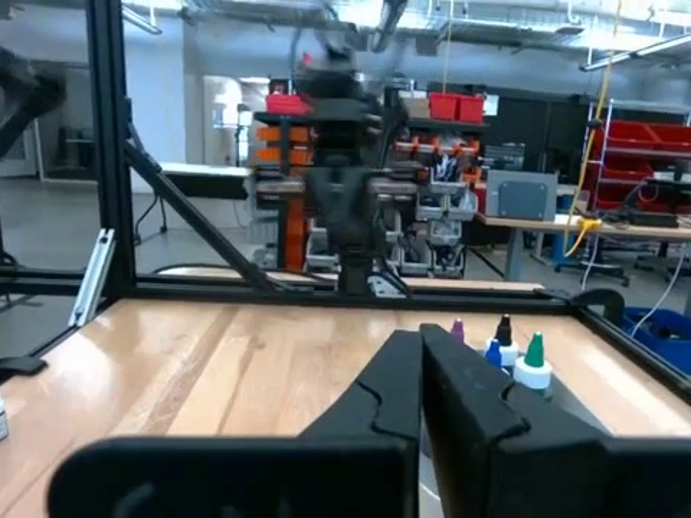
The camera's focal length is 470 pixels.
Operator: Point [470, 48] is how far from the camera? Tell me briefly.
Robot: I'd say 4.54 m.
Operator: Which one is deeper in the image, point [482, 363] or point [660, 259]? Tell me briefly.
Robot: point [660, 259]
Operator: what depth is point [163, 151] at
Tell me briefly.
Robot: 4.79 m.
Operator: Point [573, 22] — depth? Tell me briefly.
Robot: The camera is 4.43 m from point [573, 22].
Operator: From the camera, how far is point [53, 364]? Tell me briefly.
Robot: Somewhere near 0.52 m.
